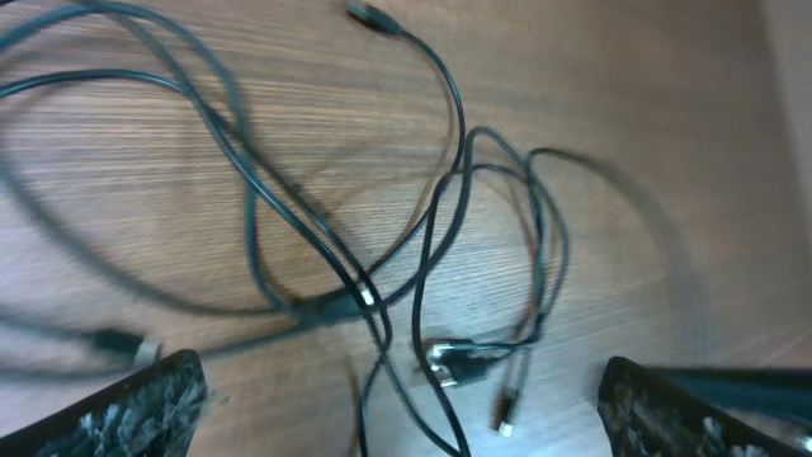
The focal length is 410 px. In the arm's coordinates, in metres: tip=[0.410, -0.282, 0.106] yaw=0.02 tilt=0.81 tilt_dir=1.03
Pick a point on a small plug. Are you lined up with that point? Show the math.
Small plug: at (368, 19)
Spot straight below the gripper: (282, 342)
Offset right in the picture ≈ 0.035 m
Offset up in the picture ≈ 0.183 m
Picture right, in the arm's axes = (cos(yaw), sin(yaw)) = (cos(0.02), sin(0.02)) = (1.000, 0.020)
Picture up, in the arm's axes = (-sin(yaw), cos(yaw)) = (-0.020, 1.000)
Move = offset right × picture right + offset up × picture up = 0.035 × (1.000, 0.020) + 0.183 × (-0.020, 1.000) = (0.031, 0.184) m
Target = tip + move = (0.410, -0.282) + (0.031, 0.184) = (0.441, -0.098) m
Distance to move = √(0.031² + 0.184²) = 0.187 m
Lined up (within 0.02 m)? 0.187 ≥ 0.02, so no
